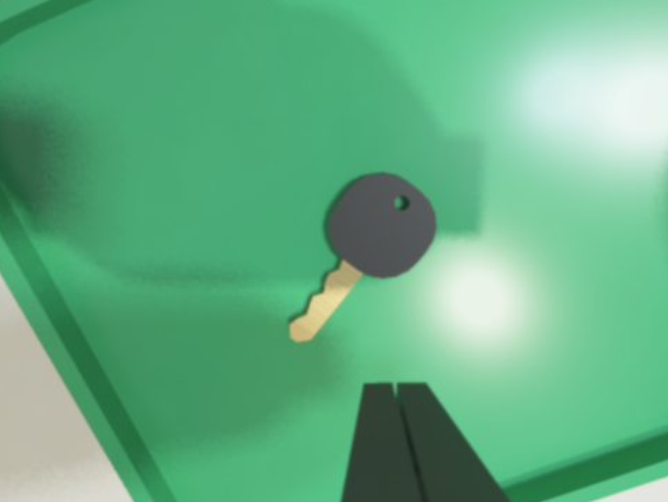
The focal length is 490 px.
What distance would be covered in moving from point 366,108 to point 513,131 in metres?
0.040

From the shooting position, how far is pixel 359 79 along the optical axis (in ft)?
0.418

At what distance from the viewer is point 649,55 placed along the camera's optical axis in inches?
4.85

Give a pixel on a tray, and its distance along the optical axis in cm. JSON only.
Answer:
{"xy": [444, 69], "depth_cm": 12.6}

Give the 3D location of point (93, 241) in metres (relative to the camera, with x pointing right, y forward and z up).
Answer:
(-0.067, 0.140, 0.003)

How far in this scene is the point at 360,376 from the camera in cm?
14.7

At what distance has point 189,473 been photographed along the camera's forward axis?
6.17 inches

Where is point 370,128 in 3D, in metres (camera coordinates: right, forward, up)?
(0.010, 0.130, 0.033)

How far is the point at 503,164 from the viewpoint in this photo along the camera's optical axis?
5.16 inches

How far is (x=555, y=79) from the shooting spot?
0.412 feet

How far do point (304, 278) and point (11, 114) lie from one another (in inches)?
3.50

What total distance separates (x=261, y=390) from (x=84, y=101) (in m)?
0.094

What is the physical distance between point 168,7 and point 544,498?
174 mm

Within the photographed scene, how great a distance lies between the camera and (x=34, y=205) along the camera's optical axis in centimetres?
13.8

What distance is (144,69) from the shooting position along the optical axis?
0.423 feet

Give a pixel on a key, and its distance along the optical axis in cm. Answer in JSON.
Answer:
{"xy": [370, 241], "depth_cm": 13.4}
